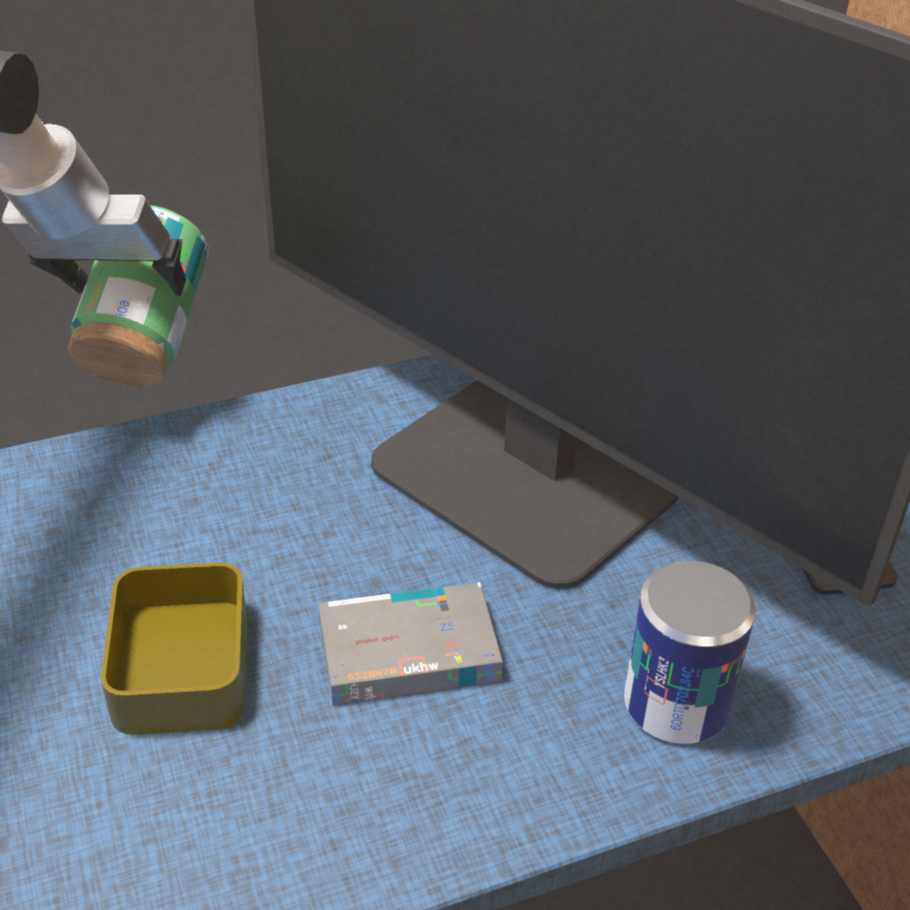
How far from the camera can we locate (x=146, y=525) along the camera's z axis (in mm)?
1048

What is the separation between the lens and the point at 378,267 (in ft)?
3.569

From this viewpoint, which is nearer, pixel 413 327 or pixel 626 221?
pixel 626 221

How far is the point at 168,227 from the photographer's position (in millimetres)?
1083

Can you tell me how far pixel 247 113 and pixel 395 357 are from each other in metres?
0.944

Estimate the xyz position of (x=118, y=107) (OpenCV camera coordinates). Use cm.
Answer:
(-74.3, -76.7, 291.3)

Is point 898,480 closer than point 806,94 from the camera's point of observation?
No

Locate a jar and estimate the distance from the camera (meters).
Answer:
(136, 312), 1.046 meters

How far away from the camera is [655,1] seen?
773 millimetres

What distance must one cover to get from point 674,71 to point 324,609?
44.2 centimetres

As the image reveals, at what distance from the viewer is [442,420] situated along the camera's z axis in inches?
44.71

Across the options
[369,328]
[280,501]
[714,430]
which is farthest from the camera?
[369,328]

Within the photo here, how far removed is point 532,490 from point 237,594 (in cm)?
25.7

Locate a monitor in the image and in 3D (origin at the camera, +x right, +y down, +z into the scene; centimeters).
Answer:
(615, 259), at (10.9, -13.3, 89.7)

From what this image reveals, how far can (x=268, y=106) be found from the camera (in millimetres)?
1083

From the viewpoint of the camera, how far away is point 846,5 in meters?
3.409

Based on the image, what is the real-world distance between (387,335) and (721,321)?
1477 millimetres

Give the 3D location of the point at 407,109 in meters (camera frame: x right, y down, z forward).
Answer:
(-0.035, -0.254, 0.969)

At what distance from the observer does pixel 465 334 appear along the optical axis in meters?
1.051
